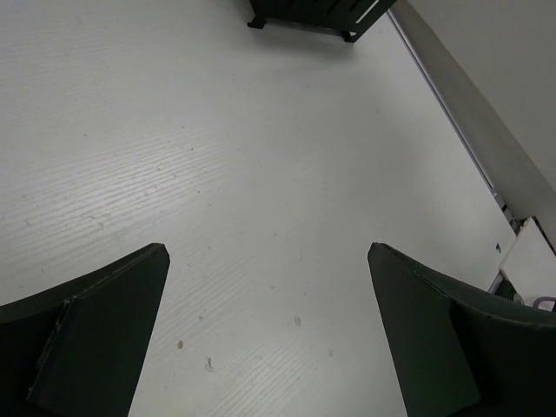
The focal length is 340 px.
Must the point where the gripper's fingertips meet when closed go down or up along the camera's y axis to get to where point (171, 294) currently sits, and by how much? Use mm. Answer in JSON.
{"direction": "down", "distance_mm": 46}

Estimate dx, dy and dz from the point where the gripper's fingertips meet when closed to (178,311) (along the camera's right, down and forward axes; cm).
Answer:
(-7.3, 5.9, 11.2)

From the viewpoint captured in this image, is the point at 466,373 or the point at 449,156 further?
the point at 449,156

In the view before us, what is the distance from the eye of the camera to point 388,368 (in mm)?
352

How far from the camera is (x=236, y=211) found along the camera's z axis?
0.315m

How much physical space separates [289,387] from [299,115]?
285 mm

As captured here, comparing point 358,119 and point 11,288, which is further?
point 358,119

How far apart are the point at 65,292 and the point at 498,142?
28.47 inches

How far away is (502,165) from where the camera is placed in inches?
25.08

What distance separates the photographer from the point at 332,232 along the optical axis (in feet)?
1.210

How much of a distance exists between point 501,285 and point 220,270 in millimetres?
454

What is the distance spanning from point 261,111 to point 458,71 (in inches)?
17.87

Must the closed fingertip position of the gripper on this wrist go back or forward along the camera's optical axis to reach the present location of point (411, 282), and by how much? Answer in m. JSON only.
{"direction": "back", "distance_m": 0.046}

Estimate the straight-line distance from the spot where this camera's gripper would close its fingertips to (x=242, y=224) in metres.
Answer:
0.167

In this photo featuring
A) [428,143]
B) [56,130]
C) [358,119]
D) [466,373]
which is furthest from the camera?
[428,143]

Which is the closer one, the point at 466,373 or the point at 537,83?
the point at 466,373

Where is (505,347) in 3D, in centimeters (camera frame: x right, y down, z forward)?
(4.1, 2.4, 6.1)

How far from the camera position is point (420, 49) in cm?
63.9

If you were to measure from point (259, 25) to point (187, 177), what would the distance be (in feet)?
0.735

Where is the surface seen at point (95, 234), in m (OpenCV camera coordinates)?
(-0.136, 0.015, 0.247)

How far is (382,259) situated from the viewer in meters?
0.132

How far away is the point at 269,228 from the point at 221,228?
0.050 meters

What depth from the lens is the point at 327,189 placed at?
0.383m

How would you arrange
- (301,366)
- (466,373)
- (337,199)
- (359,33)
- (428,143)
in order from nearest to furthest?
(466,373) → (301,366) → (337,199) → (359,33) → (428,143)

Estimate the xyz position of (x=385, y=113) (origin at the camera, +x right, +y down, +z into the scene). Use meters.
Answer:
(0.152, -0.145, 0.492)

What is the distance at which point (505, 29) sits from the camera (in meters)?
0.553

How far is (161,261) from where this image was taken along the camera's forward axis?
5.70 inches
